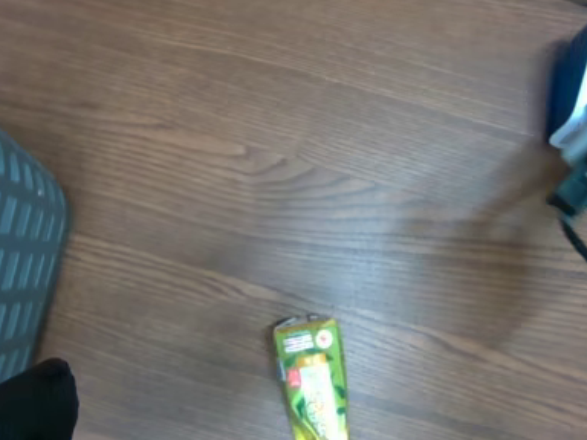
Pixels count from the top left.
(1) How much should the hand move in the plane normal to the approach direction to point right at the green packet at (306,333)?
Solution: left by 1.9 cm and down by 20.3 cm
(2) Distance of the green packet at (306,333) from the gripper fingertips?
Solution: approx 33.0 cm
